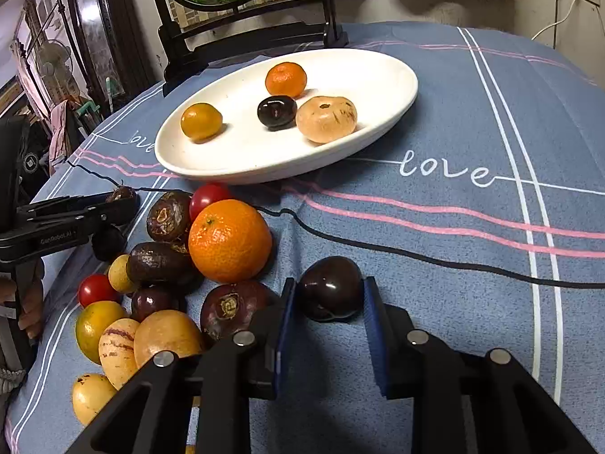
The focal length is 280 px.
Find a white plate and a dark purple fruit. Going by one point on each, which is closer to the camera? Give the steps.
White plate: at (244, 154), depth ≈ 21.9 cm
Dark purple fruit: at (329, 292), depth ≈ 11.1 cm
Compare the depths: 11.1 < 21.9
Answer: dark purple fruit
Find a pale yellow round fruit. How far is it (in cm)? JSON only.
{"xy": [117, 357], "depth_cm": 8.3}
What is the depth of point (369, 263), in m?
0.137
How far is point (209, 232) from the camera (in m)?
0.126
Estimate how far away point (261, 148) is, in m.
0.220
